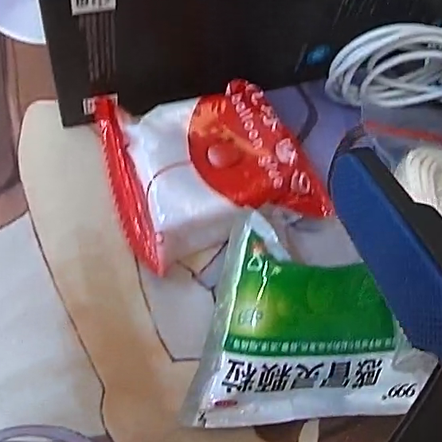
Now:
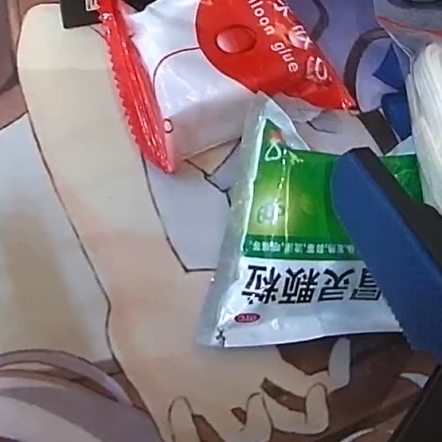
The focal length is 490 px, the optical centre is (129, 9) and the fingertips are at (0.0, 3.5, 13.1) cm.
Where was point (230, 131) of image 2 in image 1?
[217, 235]
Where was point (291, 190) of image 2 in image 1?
[270, 297]
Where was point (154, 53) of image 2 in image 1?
[148, 167]
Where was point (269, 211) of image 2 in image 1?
[249, 315]
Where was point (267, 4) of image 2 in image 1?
[256, 117]
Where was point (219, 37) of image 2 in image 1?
[209, 151]
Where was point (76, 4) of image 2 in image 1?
[74, 108]
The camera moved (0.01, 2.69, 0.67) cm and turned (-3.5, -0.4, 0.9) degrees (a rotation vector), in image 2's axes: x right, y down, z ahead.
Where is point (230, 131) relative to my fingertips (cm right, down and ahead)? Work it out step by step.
Match in image 1: (217, 235)
Lens distortion: too large to triangulate
Estimated depth ~ 13.6 cm
Right of the camera = (x - centre x) * depth / focal length = (230 - 129) * 13.6 / 490 = 2.8 cm
Down from the camera = (y - centre y) * depth / focal length = (131 - 9) * 13.6 / 490 = 3.4 cm
From the fingertips = (right, down, depth) - fingertips = (2.8, 3.4, 13.6) - (0.0, 3.5, 13.1) = (2.8, -0.1, 0.5) cm
Would closing now pinch that exact spot? maybe
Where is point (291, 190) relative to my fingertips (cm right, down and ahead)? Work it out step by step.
Match in image 1: (270, 297)
Lens distortion: too large to triangulate
Estimated depth ~ 11.4 cm
Right of the camera ~ 4.1 cm
Down from the camera ~ 4.6 cm
From the fingertips = (right, down, depth) - fingertips = (4.1, 4.6, 11.4) - (0.0, 3.5, 13.1) = (4.1, 1.1, -1.7) cm
Would closing now pinch that exact spot? maybe
